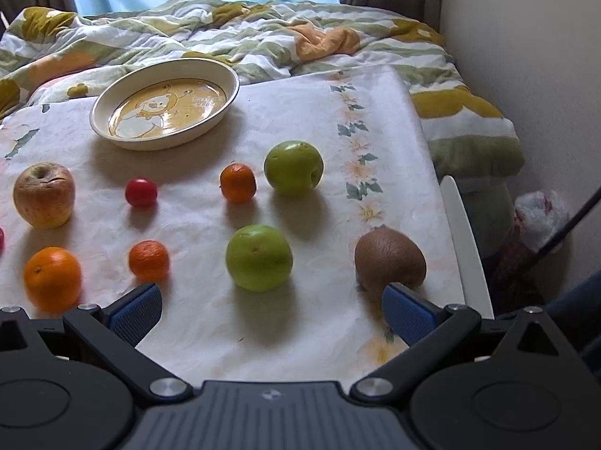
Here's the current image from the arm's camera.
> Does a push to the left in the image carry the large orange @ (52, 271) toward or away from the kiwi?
Away from.
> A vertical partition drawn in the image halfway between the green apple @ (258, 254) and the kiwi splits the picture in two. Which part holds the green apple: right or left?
Left.
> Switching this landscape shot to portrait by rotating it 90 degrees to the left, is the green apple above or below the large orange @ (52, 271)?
Above.
